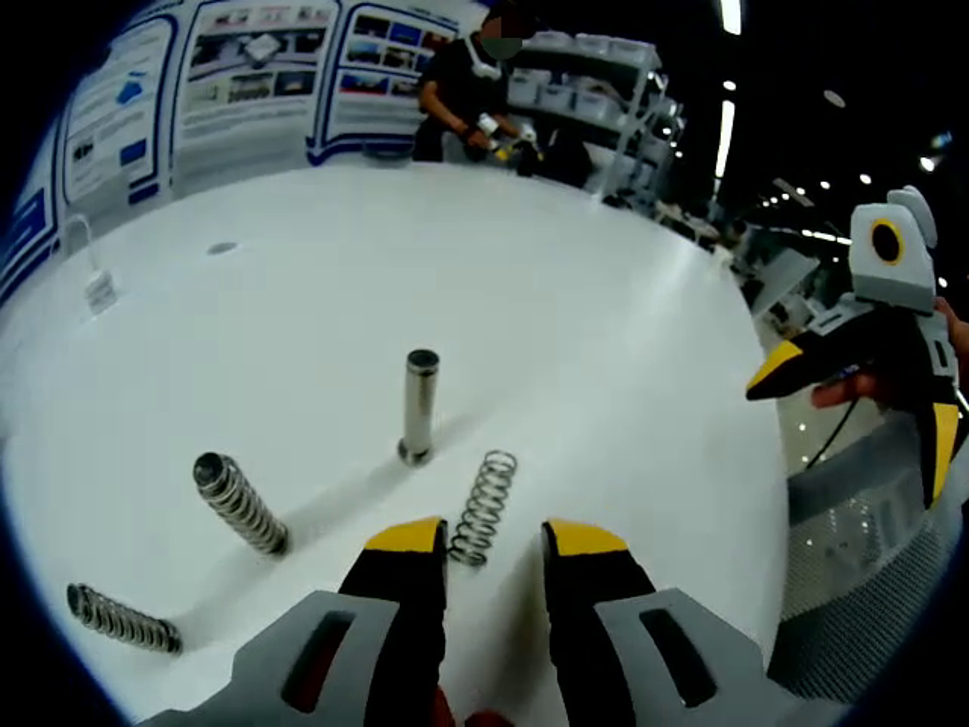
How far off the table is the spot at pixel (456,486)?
0 mm

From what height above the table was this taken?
130 mm

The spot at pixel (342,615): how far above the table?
55 mm

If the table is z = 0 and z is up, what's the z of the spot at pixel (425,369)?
57 mm

